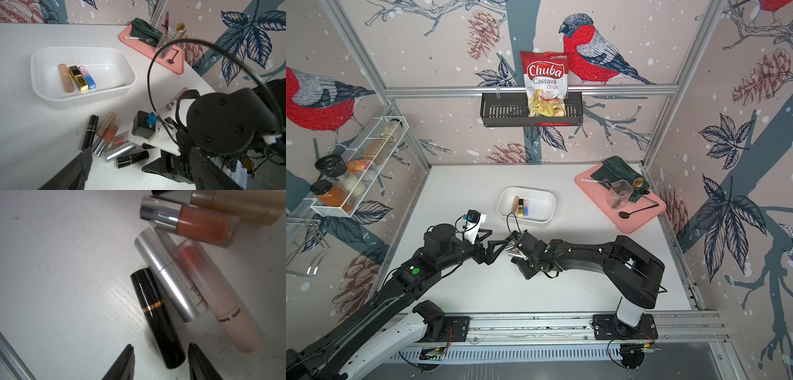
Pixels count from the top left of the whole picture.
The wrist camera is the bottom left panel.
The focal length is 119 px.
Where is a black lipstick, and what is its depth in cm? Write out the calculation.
Pixel: (155, 317)
Endpoints: (147, 322), (168, 314)
Apparent span = sqrt((168 - 147)**2 + (322 - 314)**2) = 22 px
Physical span ~ 1.9 cm
Depth = focal length * physical span / apparent span = 119 * 1.9 / 22 = 10.3 cm
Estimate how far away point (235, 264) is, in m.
0.10
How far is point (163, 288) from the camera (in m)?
0.10
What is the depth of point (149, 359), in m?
0.12
